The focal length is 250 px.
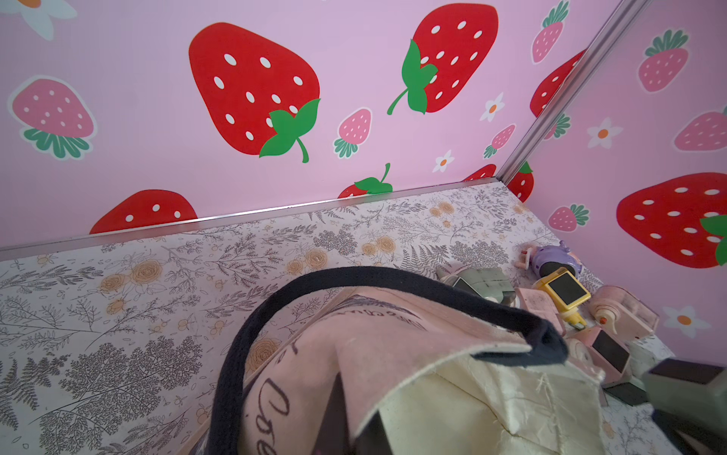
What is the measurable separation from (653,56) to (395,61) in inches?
20.01

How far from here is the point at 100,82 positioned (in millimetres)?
295

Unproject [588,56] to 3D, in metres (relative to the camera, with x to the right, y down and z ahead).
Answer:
(0.503, -0.362, 0.547)

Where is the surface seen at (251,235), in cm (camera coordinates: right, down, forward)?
(-18.8, 0.0, 46.0)

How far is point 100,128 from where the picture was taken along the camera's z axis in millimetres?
324

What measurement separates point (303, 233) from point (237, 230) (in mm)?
118

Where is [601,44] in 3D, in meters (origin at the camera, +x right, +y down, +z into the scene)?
(0.511, -0.372, 0.529)

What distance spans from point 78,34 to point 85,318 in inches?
12.31

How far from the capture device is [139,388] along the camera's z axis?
0.991 feet

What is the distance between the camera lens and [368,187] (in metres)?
0.589

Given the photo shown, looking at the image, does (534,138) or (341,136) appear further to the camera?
(534,138)

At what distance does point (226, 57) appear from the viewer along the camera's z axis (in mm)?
325

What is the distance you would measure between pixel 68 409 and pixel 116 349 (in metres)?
0.062

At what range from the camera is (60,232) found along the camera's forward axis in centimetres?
39.3

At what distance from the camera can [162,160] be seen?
1.252 feet

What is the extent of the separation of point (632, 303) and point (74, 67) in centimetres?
87.7

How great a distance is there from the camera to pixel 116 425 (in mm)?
279

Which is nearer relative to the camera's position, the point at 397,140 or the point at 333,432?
the point at 333,432

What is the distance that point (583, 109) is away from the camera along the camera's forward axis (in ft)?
1.930

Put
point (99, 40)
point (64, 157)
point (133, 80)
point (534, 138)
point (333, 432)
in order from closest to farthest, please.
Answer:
point (333, 432), point (99, 40), point (133, 80), point (64, 157), point (534, 138)

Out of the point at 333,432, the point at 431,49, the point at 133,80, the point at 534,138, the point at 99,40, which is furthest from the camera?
the point at 534,138

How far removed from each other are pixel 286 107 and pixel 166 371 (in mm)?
377

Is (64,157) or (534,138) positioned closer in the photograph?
(64,157)
